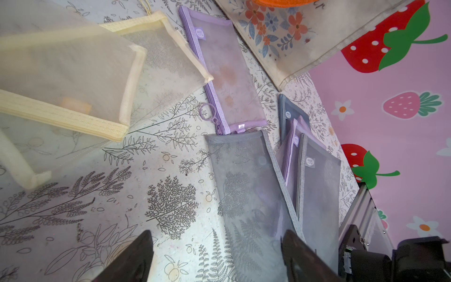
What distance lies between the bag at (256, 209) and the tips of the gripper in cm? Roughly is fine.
approx. 16 cm
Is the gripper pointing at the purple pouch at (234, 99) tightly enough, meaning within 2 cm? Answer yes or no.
no
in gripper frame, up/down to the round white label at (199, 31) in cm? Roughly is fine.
up: 13 cm
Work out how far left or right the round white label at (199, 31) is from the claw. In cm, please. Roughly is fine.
left: 4 cm
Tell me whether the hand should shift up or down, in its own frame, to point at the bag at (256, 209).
down
